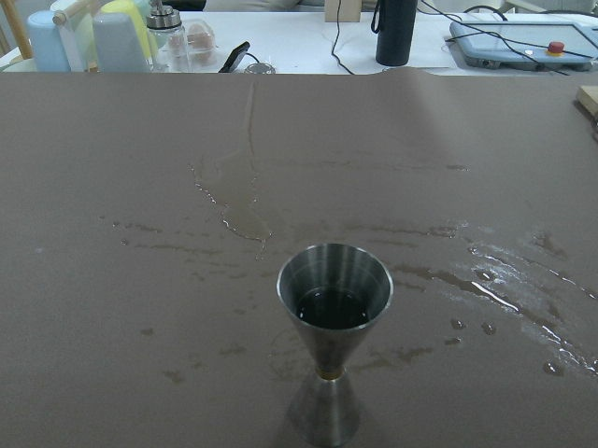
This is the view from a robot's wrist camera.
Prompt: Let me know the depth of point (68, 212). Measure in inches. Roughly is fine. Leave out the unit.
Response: 16

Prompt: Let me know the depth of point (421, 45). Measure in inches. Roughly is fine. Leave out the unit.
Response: 40

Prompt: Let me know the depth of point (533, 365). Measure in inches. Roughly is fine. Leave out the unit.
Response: 11

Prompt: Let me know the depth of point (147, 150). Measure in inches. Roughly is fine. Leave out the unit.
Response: 19

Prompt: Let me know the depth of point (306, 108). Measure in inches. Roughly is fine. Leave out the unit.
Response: 22

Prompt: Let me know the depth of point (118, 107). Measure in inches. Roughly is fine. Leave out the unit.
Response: 22

